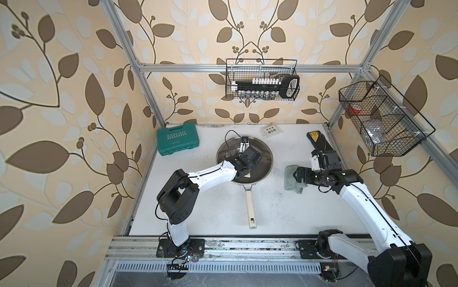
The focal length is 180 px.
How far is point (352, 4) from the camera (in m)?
0.74
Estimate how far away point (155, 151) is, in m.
1.15
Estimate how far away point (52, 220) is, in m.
0.53
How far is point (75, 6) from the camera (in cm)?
66.6
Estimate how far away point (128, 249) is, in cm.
76.6
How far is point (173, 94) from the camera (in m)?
1.09
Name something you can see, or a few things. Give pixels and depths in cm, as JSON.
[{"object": "green microfibre cloth", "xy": [291, 183], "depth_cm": 92.8}, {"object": "clear plastic bag", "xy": [376, 134], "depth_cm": 73.9}, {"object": "black socket set holder", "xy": [287, 86], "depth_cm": 85.0}, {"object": "brown frying pan cream handle", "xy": [253, 225], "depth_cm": 70.2}, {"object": "green plastic tool case", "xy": [173, 139], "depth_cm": 108.5}]
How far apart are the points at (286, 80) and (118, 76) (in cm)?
78.5
